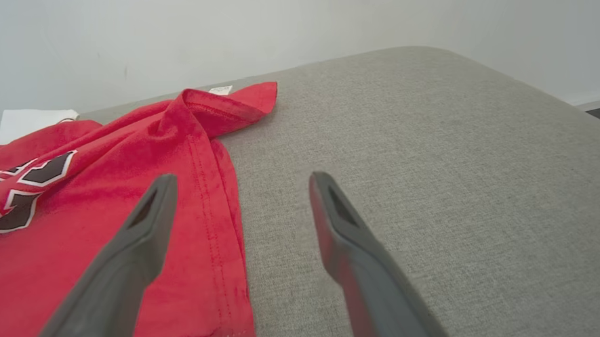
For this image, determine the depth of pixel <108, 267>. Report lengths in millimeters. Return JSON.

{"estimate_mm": 68}

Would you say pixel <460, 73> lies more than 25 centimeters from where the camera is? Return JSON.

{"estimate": true}

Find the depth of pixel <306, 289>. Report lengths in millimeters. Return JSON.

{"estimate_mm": 174}

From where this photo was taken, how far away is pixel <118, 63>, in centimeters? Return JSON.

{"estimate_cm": 54.5}

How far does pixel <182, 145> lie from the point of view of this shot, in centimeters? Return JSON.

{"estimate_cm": 25.6}

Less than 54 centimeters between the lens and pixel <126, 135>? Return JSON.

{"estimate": true}

